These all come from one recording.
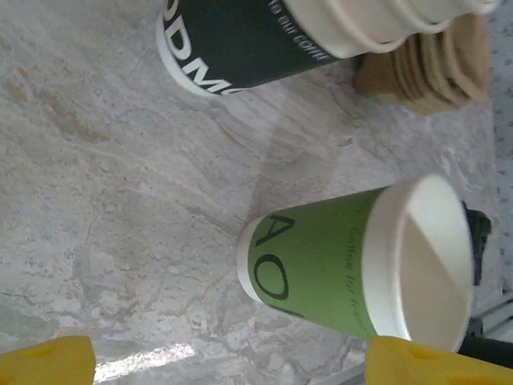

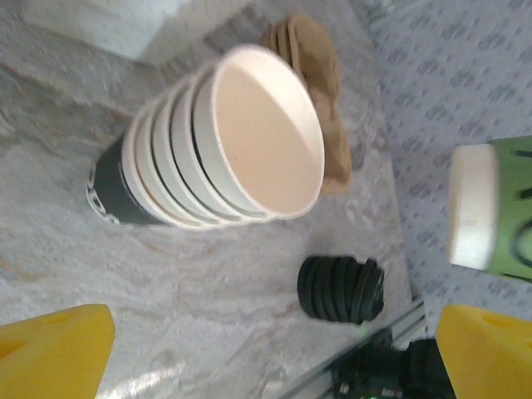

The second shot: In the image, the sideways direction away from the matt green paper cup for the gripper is left.
